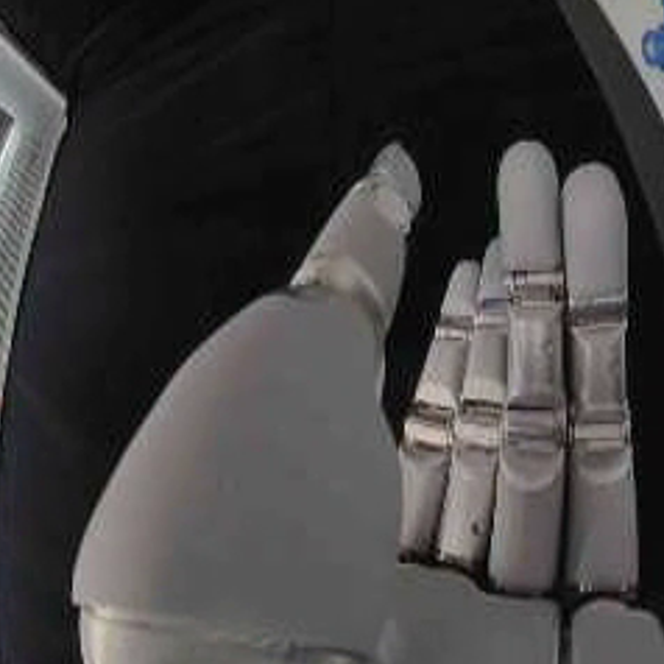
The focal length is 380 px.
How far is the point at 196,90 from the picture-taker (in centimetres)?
111.6

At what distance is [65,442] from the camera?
2.630ft

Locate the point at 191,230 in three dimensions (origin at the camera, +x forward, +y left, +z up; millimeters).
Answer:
(887, 342, 197)

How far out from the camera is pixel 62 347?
0.922m

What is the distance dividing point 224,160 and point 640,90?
925 millimetres

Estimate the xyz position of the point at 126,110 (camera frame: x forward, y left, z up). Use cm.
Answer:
(126.1, 78.8, 67.3)

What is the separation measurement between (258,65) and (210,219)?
45.0cm

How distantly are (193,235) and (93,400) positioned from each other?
39.9 centimetres

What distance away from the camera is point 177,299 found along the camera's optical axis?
824 mm

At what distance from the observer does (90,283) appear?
3.171ft

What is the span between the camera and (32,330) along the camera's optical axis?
3.308 feet

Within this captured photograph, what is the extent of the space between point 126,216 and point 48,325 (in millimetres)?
361

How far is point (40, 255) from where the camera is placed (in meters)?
1.150

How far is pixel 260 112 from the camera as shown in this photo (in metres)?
0.952

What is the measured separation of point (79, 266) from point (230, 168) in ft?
1.783

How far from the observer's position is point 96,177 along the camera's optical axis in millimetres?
1170

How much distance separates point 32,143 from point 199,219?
1.131 m

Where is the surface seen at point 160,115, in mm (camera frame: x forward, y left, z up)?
(1145, 580, 577)
